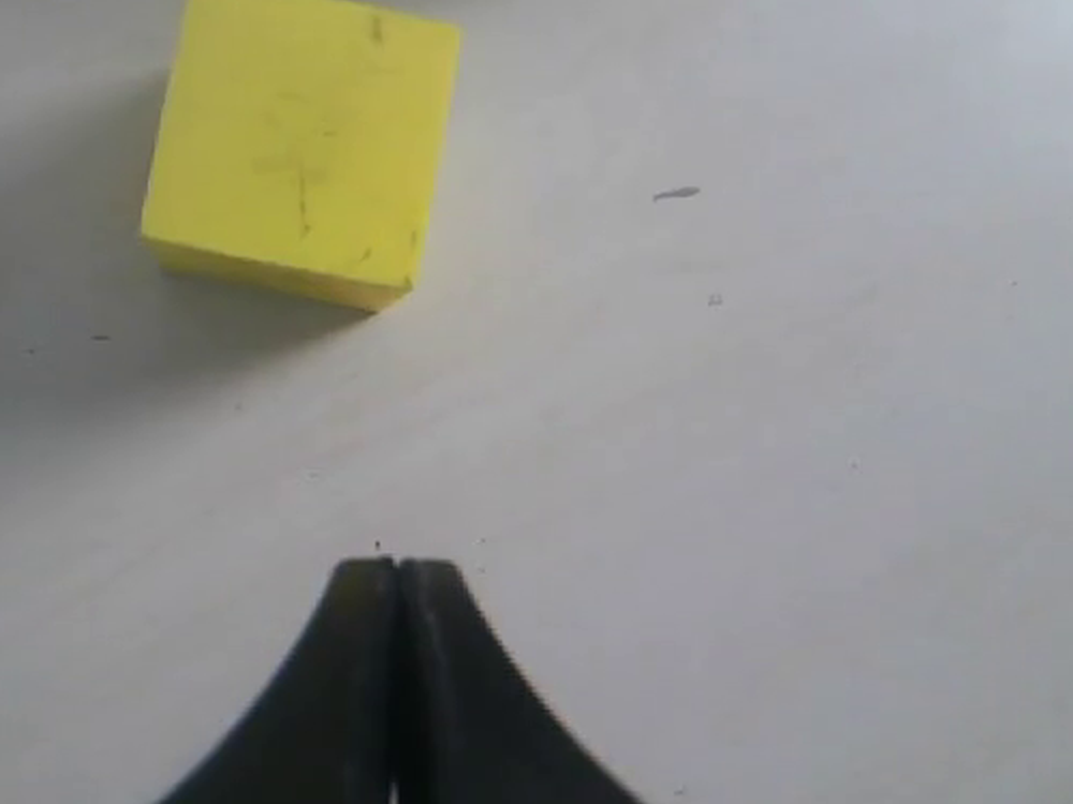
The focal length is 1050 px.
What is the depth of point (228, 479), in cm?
28.4
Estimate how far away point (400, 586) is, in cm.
10.8
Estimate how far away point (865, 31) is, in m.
0.31
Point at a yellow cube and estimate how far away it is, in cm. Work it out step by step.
Location: (310, 99)
Opposite edges: (163, 113), (436, 170)
Size in pixels = sqrt((436 - 163)^2 + (170 - 113)^2) = 279 px
Physical size ≈ 6.0 cm
Distance from the camera = focal length * physical size / size in pixels = 1050 * 6.0 / 279 = 22.6 cm
